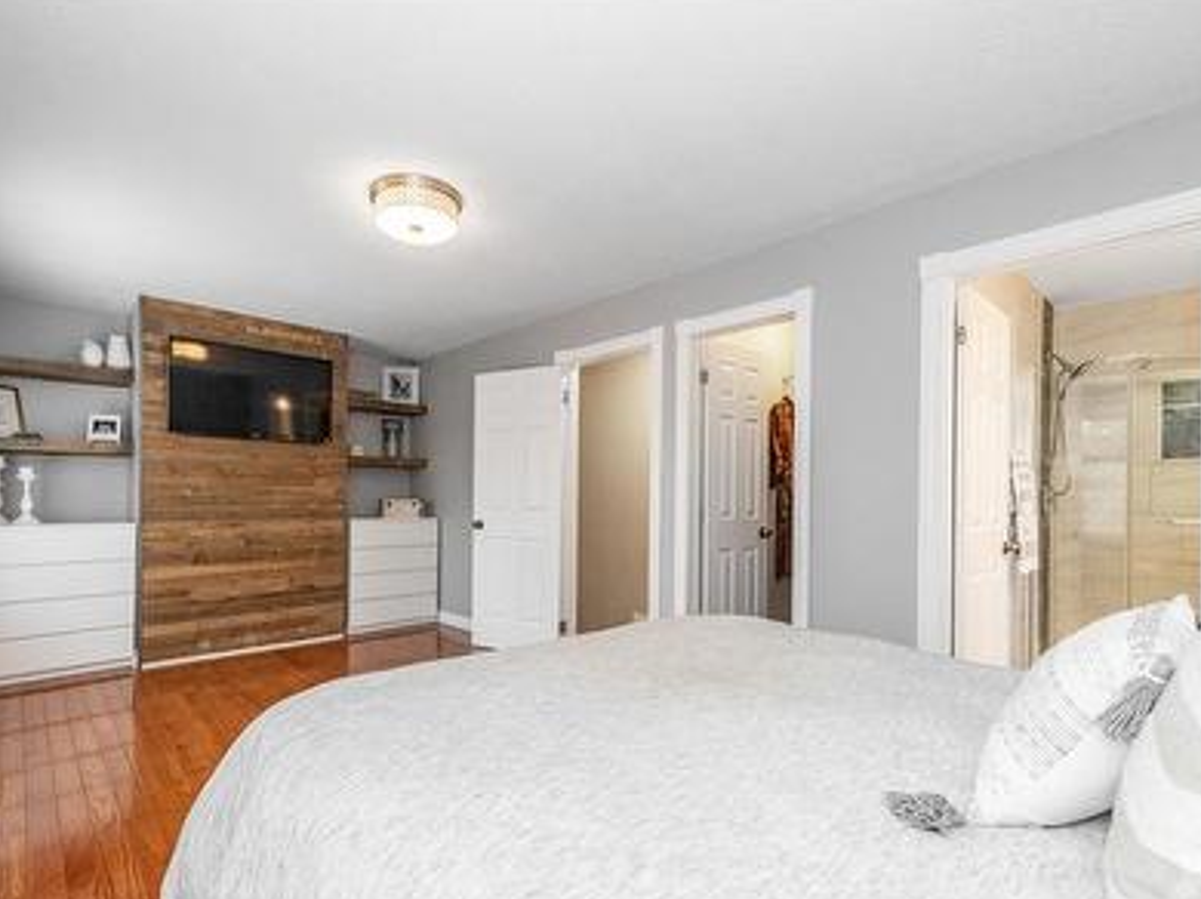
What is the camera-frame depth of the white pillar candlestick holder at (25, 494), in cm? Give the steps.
Edges: (27, 464), (27, 524)
True size across the view ≈ 35.8 cm
Size in pixels = 524 - 464 = 60 px
Focal length ≈ 650 px
Distance = focal length × true size / size in pixels = 650 × 35.8 / 60 = 387.8 cm
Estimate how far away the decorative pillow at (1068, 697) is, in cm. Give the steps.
Edges: (1186, 596), (970, 821)
True size across the view ≈ 38.5 cm
Size in pixels = √((1186 - 970)² + (821 - 596)²) = 312 px
Distance = focal length × true size / size in pixels = 650 × 38.5 / 312 = 80.2 cm
